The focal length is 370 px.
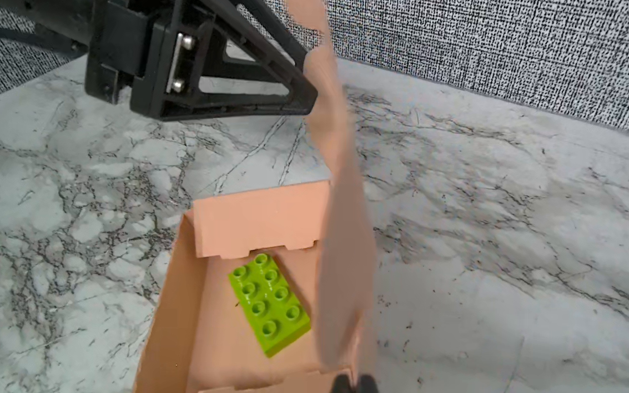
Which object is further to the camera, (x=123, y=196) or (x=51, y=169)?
(x=51, y=169)

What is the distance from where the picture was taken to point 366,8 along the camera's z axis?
0.480 m

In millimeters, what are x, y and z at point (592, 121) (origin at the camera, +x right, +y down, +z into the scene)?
(313, -79, 383)

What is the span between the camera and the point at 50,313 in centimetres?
28.1

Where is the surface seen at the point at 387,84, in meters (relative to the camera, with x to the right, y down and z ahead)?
(0.089, -0.127, 0.439)

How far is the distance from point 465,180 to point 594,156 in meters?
0.130

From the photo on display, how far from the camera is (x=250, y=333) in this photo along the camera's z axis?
0.808 ft

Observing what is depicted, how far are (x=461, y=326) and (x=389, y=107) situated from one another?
244mm

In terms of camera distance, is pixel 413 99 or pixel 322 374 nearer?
pixel 322 374

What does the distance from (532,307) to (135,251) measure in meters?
0.294

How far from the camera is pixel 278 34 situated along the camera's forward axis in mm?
238

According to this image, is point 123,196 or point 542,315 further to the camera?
point 123,196

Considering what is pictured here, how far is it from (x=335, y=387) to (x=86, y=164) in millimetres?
386

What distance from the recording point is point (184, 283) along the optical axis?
9.86 inches

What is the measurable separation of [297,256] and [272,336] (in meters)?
0.056

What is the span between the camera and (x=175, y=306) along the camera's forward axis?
241 millimetres

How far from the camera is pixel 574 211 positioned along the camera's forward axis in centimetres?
28.3

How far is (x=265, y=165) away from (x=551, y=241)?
0.253m

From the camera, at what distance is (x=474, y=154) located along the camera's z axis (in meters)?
0.341

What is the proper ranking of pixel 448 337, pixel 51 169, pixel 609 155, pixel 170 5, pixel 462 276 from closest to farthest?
1. pixel 170 5
2. pixel 448 337
3. pixel 462 276
4. pixel 609 155
5. pixel 51 169

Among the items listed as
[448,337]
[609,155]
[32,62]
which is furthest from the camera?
[32,62]

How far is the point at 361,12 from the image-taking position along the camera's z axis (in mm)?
488

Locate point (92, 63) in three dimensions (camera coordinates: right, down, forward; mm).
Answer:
(-100, -58, 182)
